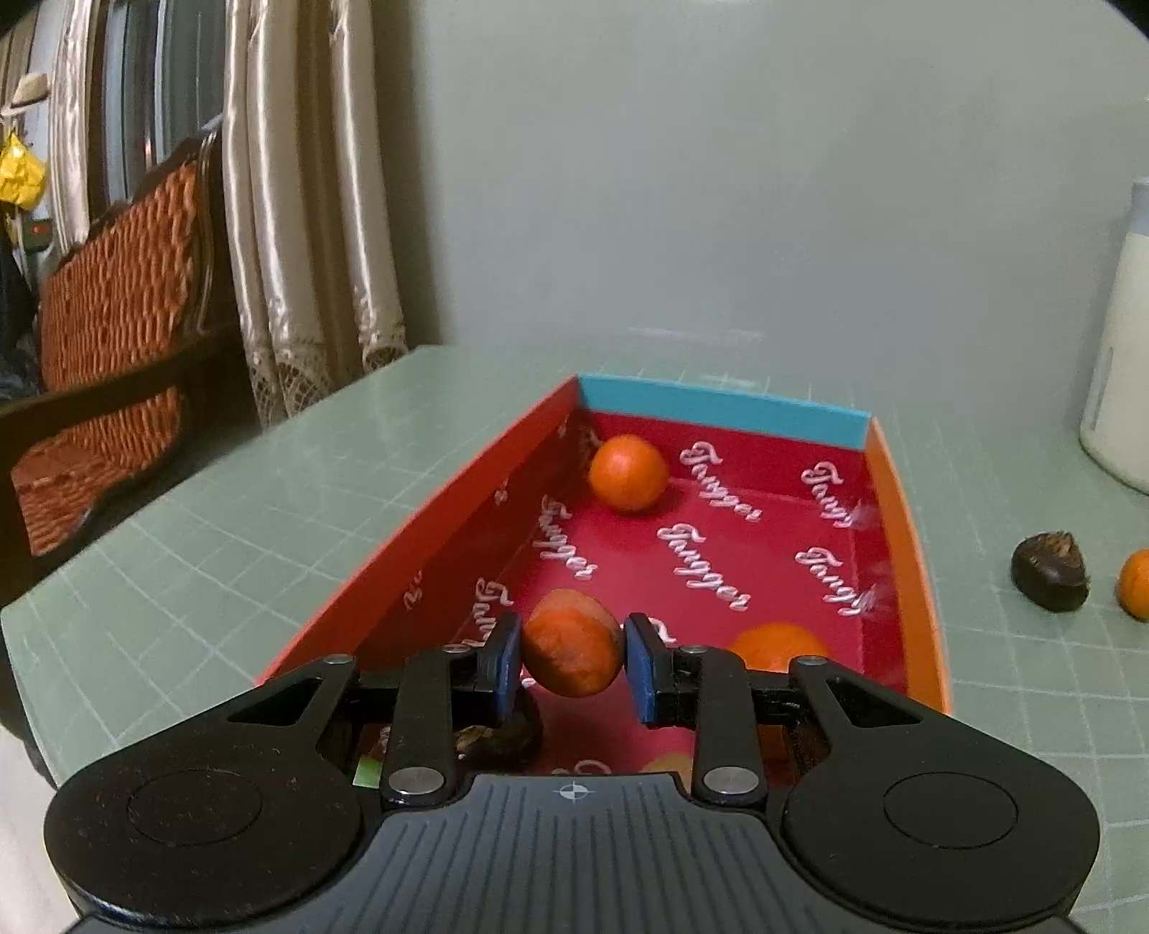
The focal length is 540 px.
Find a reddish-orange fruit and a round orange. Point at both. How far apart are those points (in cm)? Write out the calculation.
Reddish-orange fruit: pixel (572, 640), depth ≈ 13.0 cm
Round orange: pixel (628, 478), depth ≈ 25.5 cm
Difference across the image ≈ 5.2 cm
Depth difference = 25.5 - 13.0 = 12.5 cm
Straight-line distance = √(difference across the image² + depth difference²) = √(5.2² + 12.5²) = 13.5 cm
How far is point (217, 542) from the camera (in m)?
0.263
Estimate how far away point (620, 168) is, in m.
0.461
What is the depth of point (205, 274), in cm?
57.1
